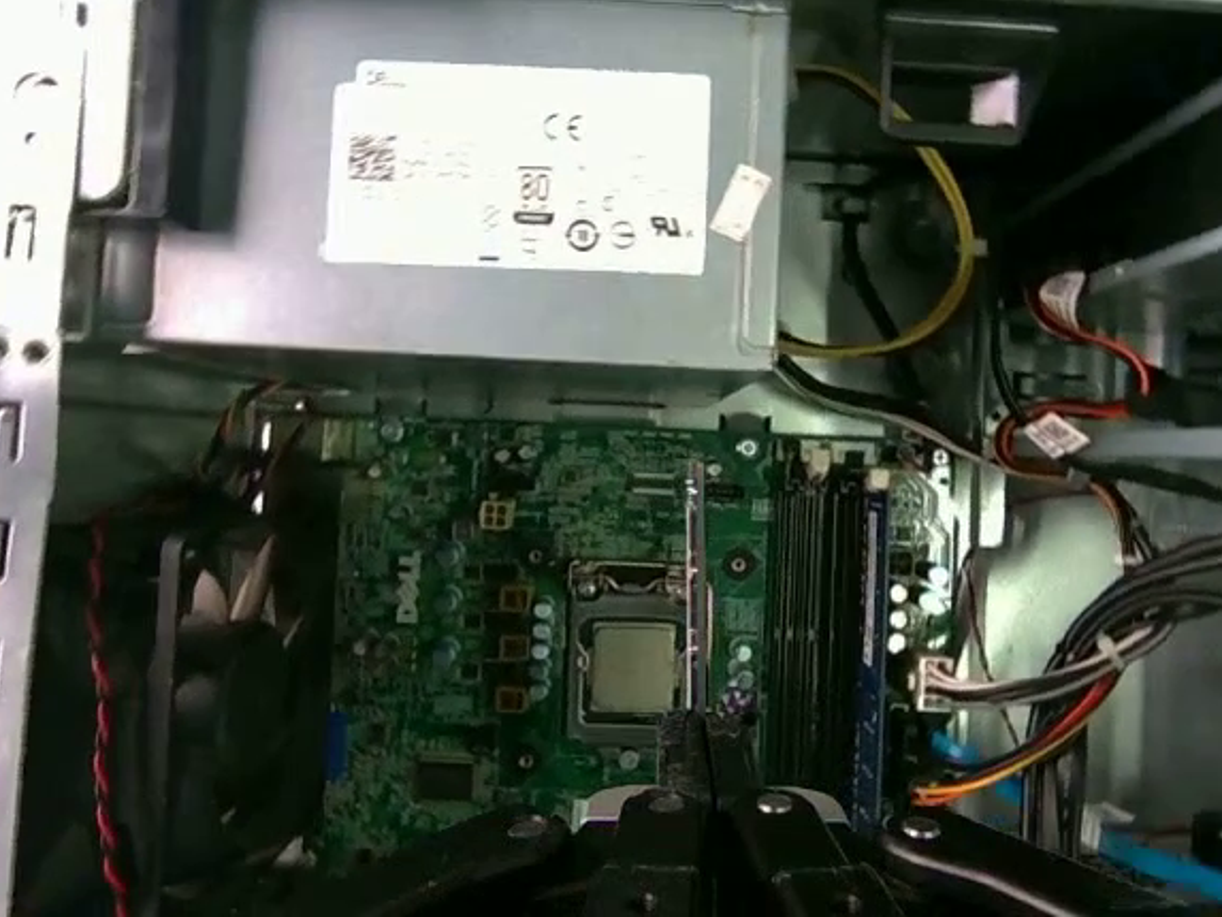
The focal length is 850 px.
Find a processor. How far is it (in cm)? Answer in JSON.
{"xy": [628, 668], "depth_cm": 30.6}
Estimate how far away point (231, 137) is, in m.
0.174
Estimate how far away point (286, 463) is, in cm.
27.1
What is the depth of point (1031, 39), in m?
0.178
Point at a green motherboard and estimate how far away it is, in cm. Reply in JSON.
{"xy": [431, 536], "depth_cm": 31.2}
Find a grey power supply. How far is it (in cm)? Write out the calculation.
Position in the image: (463, 169)
Opposite edges: (179, 165), (777, 200)
Apparent size = √((777 − 179)² + (200 − 165)²) = 599 px
True size ≈ 12.3 cm
Distance = focal length × true size ÷ apparent size = 850 × 12.3 ÷ 599 = 17.5 cm
